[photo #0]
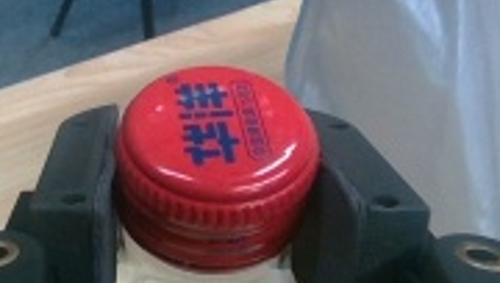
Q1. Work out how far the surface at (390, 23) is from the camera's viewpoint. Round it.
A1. 8 inches.

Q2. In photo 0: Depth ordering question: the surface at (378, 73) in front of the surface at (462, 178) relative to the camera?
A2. No.

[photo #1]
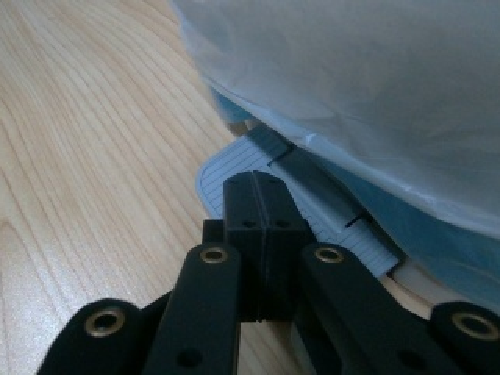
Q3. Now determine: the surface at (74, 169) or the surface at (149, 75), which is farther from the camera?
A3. The surface at (149, 75).

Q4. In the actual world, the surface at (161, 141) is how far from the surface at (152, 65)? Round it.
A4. 2 inches.

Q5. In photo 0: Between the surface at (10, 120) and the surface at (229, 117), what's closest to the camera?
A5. The surface at (229, 117).

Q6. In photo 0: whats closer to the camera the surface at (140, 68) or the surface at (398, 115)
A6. The surface at (398, 115).

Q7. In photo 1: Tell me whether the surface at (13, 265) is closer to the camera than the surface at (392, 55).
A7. No.

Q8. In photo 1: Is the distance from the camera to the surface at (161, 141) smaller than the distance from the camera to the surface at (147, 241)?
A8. No.

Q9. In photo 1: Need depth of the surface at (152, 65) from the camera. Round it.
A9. 7 inches.

